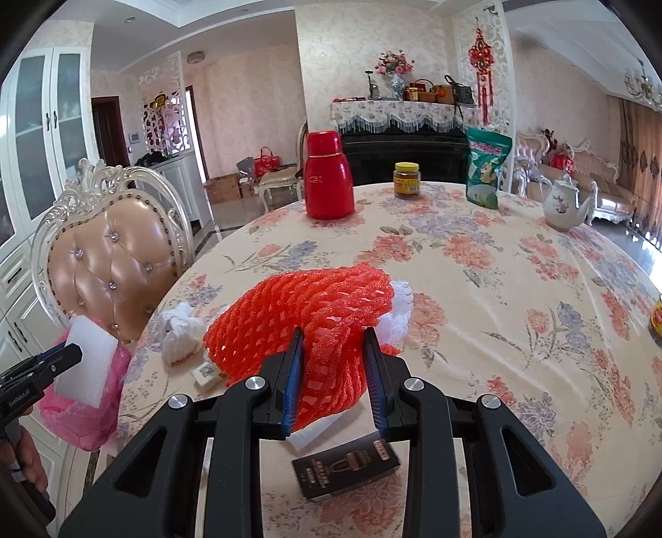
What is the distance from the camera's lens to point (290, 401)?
0.242ft

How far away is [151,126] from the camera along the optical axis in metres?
2.310

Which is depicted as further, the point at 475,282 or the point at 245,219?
the point at 245,219

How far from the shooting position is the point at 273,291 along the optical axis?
130 millimetres

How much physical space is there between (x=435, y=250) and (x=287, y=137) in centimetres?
375.9

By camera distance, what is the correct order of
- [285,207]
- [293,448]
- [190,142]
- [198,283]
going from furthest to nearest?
1. [190,142]
2. [285,207]
3. [198,283]
4. [293,448]

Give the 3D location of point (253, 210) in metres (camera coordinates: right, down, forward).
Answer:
(-1.068, -0.860, 3.275)

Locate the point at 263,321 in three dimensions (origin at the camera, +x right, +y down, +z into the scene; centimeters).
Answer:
(-3.6, 2.5, 13.0)

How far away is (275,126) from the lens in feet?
11.187

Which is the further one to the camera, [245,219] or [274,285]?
[245,219]

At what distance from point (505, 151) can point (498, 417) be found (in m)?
0.799

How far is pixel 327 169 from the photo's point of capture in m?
0.607

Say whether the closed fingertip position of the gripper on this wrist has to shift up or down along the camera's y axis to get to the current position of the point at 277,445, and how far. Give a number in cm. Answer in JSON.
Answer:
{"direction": "down", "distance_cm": 13.9}

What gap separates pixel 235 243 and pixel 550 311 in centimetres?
69.6

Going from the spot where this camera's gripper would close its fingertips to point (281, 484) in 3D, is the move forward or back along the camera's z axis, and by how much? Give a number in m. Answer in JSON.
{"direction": "forward", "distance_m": 0.048}

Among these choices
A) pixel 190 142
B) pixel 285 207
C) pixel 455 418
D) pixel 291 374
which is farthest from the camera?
pixel 190 142

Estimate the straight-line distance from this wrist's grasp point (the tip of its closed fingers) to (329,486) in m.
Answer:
0.132

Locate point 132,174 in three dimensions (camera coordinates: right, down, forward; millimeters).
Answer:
(-526, -259, 478)

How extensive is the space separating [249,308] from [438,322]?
287mm

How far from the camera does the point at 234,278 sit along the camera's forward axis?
18.93 inches

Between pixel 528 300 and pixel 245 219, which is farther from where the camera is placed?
pixel 245 219

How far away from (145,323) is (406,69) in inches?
108.38

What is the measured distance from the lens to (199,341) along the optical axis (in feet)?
1.004

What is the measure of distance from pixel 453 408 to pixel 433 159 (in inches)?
102.99

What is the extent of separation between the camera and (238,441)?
51 mm

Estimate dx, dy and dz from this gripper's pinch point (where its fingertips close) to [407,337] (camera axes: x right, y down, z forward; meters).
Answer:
(0.099, 0.049, 0.193)

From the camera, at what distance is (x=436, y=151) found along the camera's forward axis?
2127 mm
